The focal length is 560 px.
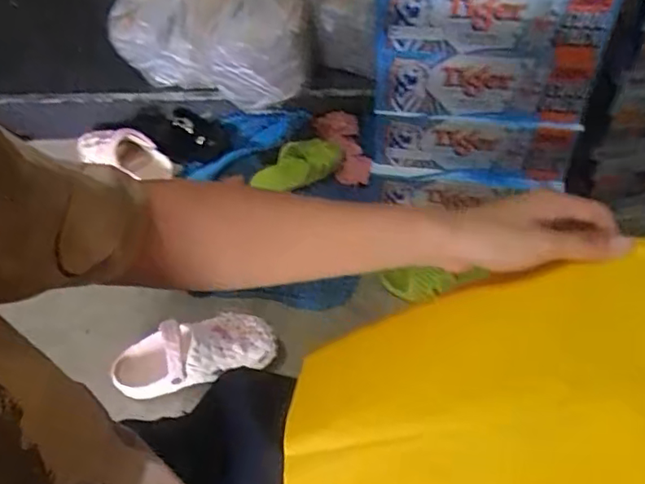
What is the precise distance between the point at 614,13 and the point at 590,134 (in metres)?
0.21

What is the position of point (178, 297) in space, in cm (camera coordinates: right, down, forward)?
(-27.2, 10.5, 106.8)

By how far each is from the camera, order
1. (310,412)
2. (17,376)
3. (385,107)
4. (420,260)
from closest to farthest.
(17,376), (310,412), (420,260), (385,107)

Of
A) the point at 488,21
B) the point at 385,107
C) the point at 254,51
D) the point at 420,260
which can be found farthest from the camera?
the point at 254,51

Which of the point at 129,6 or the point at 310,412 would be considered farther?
the point at 129,6

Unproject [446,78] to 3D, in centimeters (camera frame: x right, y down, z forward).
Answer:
(21.4, -28.1, 97.1)

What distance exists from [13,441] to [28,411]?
1.6 cm

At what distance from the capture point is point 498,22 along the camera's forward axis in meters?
0.88

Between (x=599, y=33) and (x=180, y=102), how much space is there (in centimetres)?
86.9

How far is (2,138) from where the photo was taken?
0.878ft

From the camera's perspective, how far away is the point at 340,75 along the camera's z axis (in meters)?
1.28

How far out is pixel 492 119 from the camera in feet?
3.31

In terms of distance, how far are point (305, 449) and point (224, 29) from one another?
3.342ft

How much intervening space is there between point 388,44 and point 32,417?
2.669 feet

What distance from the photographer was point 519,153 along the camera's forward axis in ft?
3.41

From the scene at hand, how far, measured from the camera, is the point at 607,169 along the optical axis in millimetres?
1075

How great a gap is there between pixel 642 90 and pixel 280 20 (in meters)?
0.69

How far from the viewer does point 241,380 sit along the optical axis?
433mm

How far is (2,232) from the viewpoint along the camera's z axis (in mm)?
299

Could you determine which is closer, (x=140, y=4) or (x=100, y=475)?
(x=100, y=475)

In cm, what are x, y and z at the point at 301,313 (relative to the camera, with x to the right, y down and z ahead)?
(-3.9, 13.3, 105.6)

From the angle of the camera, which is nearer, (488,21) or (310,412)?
(310,412)

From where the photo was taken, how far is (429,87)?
0.99 metres
